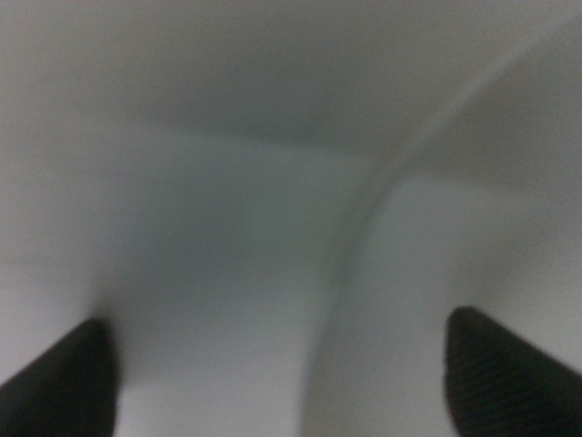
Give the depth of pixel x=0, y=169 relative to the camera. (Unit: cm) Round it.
approximately 11 cm
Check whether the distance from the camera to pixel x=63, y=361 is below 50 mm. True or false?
false
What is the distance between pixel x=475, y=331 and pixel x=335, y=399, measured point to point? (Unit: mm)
approximately 48 mm
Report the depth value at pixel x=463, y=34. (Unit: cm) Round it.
approximately 12 cm
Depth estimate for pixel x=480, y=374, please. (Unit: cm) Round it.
approximately 10 cm
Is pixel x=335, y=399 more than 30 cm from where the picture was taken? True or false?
false
